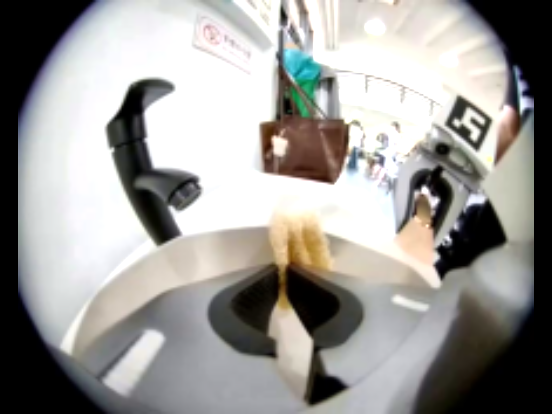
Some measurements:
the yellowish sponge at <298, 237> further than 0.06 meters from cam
Yes

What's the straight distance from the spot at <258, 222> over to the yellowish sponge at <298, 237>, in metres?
Approx. 0.147 meters

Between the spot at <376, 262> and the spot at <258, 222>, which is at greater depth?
The spot at <258, 222>

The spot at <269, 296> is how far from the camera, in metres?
Approx. 0.091 meters

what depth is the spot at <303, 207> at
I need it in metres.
Approx. 0.299 meters

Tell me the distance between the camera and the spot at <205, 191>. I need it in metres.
Approx. 0.285 meters

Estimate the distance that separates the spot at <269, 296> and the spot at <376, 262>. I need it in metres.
Approx. 0.099 meters

